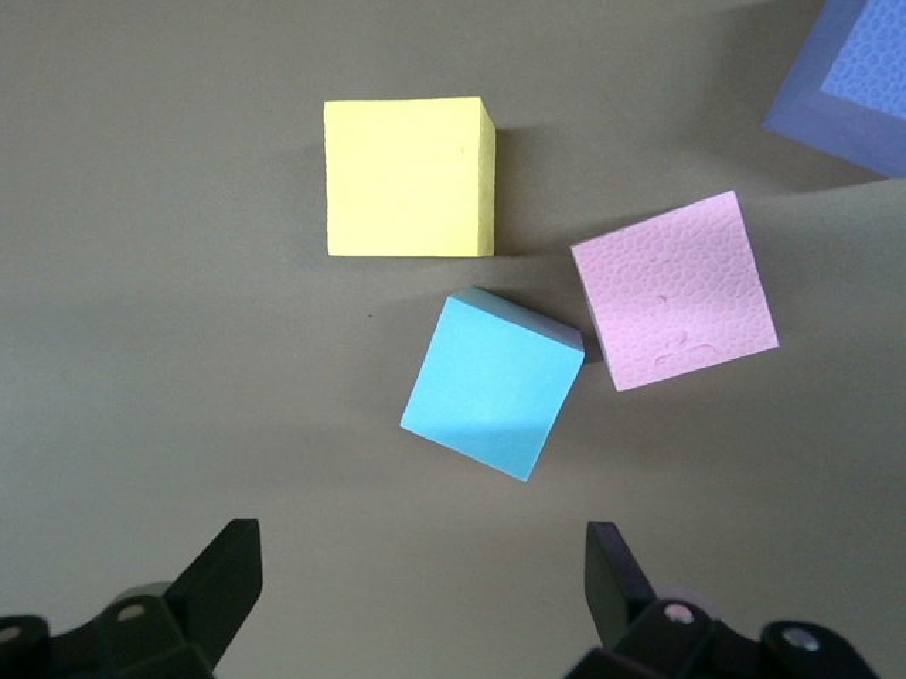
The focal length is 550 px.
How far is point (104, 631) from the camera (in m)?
0.099
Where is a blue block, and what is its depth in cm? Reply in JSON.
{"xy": [501, 364], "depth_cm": 21.7}
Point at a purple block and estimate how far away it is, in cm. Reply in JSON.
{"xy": [674, 293], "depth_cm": 20.0}
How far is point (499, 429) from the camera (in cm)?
22.2
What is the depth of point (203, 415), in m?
0.315
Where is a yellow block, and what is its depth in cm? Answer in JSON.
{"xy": [411, 163], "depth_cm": 21.1}
